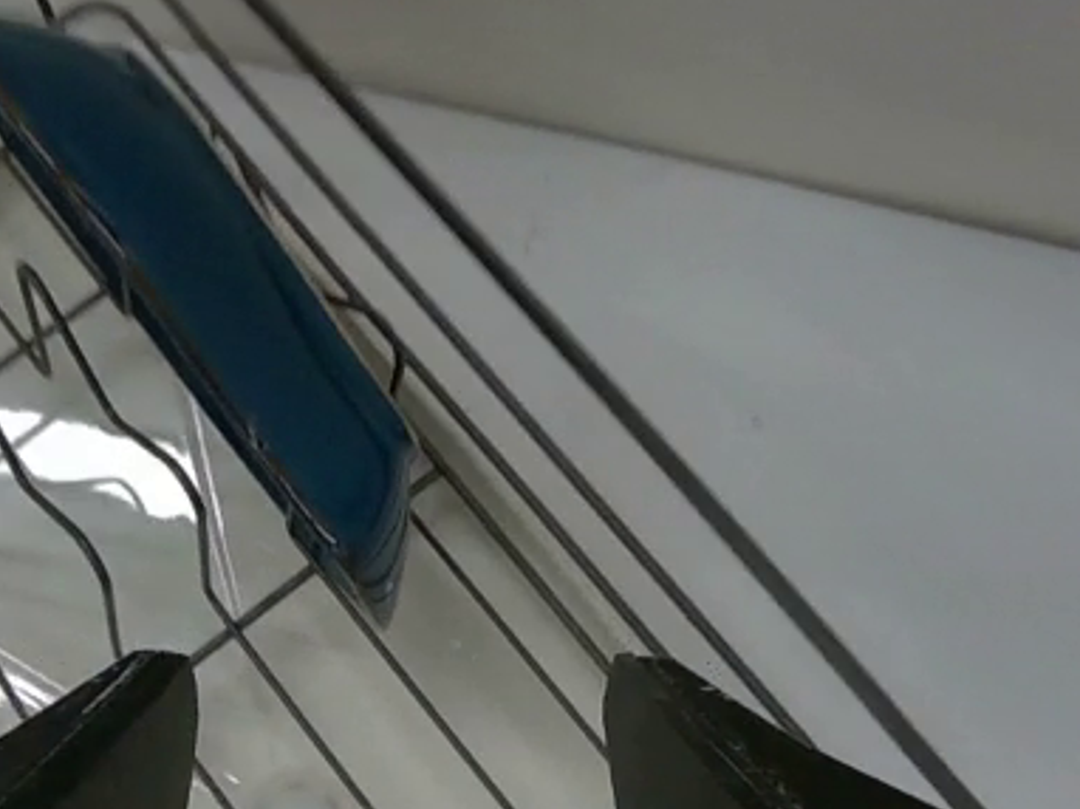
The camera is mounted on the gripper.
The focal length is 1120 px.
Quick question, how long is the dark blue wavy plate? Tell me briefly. The estimate for the length of the dark blue wavy plate is 0.129 m.
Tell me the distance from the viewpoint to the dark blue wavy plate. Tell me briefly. Measured from the camera, the dark blue wavy plate is 0.205 m away.
